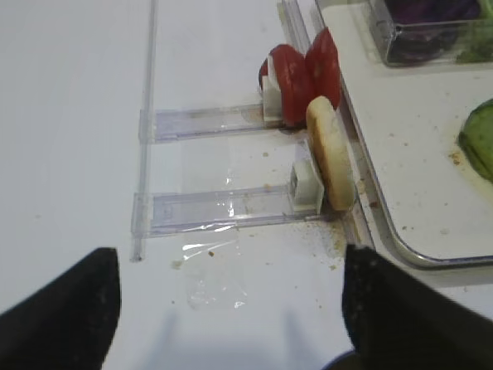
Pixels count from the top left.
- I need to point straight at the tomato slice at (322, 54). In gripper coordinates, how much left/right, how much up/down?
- Right by 3.3 in, then up by 1.6 in
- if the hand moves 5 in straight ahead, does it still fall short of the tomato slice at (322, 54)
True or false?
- True
